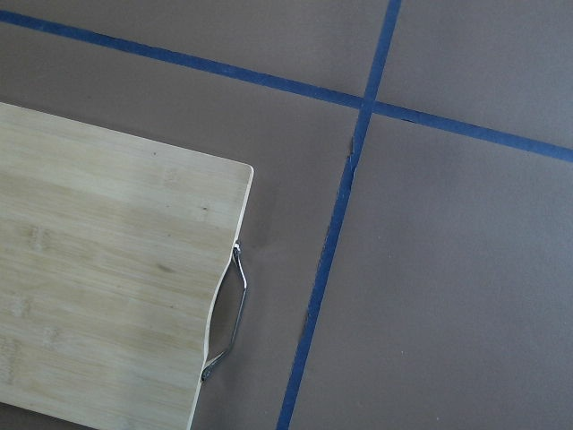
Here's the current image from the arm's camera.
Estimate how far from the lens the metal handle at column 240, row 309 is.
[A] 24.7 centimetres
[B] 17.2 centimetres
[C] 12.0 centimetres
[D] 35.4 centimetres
[D]
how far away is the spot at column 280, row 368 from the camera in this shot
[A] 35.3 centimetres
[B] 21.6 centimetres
[A]
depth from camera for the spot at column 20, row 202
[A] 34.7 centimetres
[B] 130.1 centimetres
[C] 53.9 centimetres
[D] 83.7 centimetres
[A]
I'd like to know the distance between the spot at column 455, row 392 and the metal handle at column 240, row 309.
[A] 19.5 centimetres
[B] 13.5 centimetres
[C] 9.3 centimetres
[A]
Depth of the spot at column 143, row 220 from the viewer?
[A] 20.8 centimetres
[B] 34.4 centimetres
[B]
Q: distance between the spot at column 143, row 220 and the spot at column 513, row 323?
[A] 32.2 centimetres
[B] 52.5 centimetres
[A]
